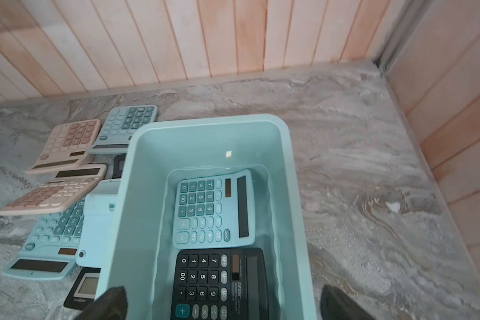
Query: A tray lid slides in from the camera's right side. Which is hidden last: the black calculator at pixel (x=219, y=316) or the teal calculator at pixel (x=44, y=260)?
Result: the teal calculator
Query: If the picture were gradually cropped from its left side, which of the teal calculator at pixel (x=44, y=260) or the black calculator at pixel (x=219, y=316) would survive longer?
Result: the black calculator
